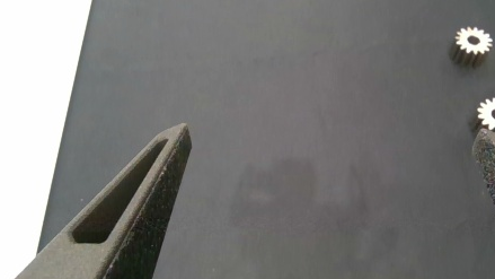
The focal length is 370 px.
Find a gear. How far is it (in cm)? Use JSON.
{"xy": [474, 41], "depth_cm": 43.0}
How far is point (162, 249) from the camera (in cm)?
34.7
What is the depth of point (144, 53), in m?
0.46
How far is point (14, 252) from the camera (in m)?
0.35
